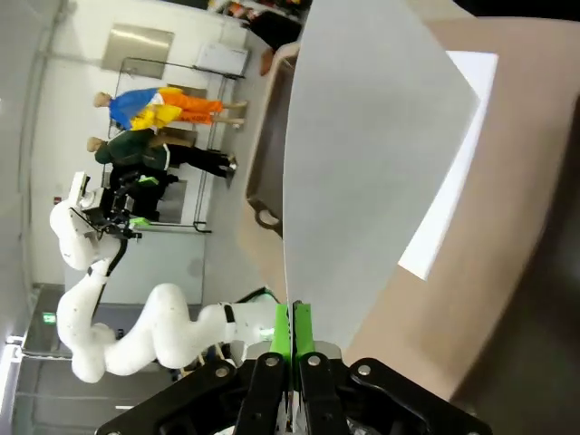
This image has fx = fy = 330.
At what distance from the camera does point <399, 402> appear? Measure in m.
0.080 metres
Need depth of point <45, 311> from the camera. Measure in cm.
350.8 centimetres
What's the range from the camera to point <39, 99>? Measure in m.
2.949 metres
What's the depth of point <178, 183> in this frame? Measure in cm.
429.0 centimetres
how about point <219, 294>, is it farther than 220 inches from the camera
nope
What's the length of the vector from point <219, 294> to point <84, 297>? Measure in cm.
321.7 centimetres
